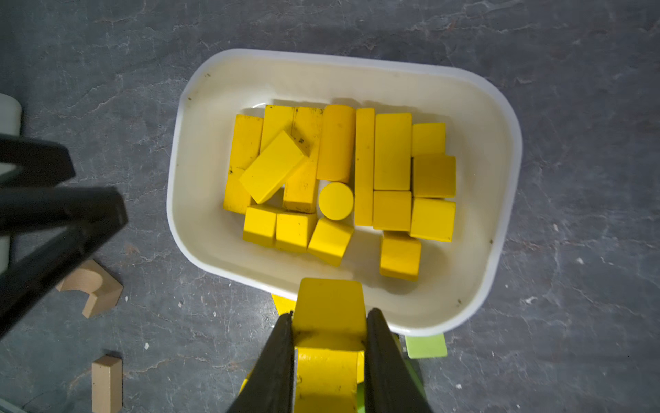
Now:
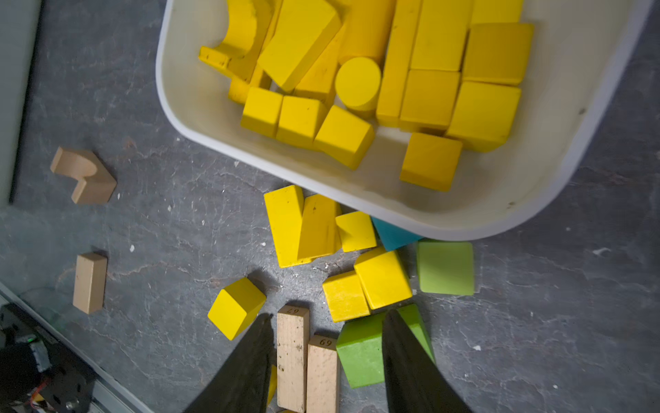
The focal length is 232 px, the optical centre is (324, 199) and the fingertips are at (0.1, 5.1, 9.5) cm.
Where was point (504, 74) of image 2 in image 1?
[443, 193]
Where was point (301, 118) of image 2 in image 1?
[294, 231]
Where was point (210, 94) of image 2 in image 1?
[209, 210]
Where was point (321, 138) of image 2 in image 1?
[313, 246]
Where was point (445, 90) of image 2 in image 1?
[403, 204]
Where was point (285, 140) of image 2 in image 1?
[283, 248]
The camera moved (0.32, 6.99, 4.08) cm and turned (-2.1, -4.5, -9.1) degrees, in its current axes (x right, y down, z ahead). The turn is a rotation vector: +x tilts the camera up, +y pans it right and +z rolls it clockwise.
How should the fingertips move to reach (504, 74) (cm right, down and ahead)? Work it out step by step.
Match in image 1: (443, 193)
Lens distortion: small
Corrected for the turn = (443, 193) rotated by (2.1, 4.5, 9.1) degrees = (467, 205)
Disparity in y = 205 - 74 = 131 px
Pixels from centre = 205 - 199 = 6 px
Depth = (focal length * move down - pixels from centre * move ahead) / disparity = (232 * 6.99 - 6 * 4.08) / 131 = (1621.68 - 24.48) / 131 = 1597.2 / 131 = 12.2 cm
Right of the camera ~ 9.5 cm
Down from the camera ~ -6.1 cm
Offset = (right, down, depth) - fingertips = (9.5, -6.1, 12.2) - (0.1, 5.1, 9.5) = (9.4, -11.2, 2.7) cm
Would closing now pinch that exact spot? no
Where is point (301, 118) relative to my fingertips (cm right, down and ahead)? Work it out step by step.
Match in image 1: (294, 231)
Lens distortion: small, but non-square pixels can throw off triangulation
Depth ~ 16.6 cm
Right of the camera ~ -1.6 cm
Down from the camera ~ -5.4 cm
Offset = (right, down, depth) - fingertips = (-1.6, -5.4, 16.6) - (0.1, 5.1, 9.5) = (-1.7, -10.5, 7.1) cm
Would closing now pinch that exact spot? no
